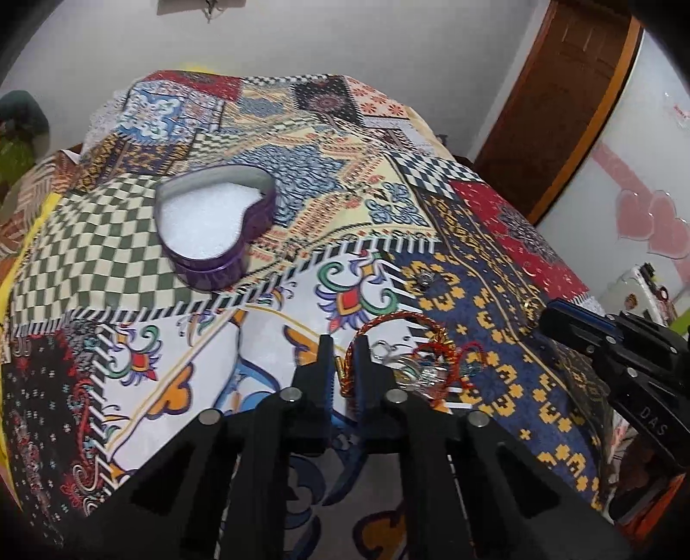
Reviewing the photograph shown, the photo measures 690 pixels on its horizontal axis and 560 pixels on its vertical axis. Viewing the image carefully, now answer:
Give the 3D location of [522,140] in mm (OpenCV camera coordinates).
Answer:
(1277, -994, 1411)

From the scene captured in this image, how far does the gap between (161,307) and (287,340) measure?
0.10m

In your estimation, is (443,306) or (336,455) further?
(443,306)

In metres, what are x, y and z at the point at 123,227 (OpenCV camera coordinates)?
(-0.196, -0.044, 0.168)

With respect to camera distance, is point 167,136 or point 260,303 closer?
point 260,303

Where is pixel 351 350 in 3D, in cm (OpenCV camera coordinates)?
(0.3, 3.4, 11.8)

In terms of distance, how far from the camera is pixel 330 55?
1.01 metres

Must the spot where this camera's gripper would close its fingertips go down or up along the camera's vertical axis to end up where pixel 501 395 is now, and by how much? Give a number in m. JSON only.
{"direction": "down", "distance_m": 0.027}

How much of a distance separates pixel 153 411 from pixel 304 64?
1.47 metres

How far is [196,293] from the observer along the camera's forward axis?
163 millimetres

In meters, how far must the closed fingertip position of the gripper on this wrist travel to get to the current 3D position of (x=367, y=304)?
0.03

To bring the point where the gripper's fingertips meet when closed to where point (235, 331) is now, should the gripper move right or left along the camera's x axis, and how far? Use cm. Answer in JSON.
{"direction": "left", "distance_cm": 6.6}

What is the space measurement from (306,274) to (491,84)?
219.7cm

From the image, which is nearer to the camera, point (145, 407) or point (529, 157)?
point (145, 407)

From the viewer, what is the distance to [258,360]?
0.384 feet

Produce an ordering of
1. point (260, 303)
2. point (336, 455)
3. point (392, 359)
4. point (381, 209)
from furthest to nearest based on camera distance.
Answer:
point (381, 209), point (260, 303), point (392, 359), point (336, 455)

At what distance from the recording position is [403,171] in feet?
0.80

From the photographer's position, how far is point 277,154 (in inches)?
10.20

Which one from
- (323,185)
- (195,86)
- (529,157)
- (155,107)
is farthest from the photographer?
(529,157)

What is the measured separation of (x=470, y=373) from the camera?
0.12m

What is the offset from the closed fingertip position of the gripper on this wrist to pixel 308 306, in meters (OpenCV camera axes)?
(-0.019, -0.020, 0.005)

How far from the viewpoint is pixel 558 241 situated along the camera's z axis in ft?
3.03

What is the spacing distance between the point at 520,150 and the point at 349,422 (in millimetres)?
2090

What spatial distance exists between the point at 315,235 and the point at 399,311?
0.08 meters

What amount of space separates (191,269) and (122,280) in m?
0.07

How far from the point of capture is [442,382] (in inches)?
4.60

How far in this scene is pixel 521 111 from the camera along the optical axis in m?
1.34
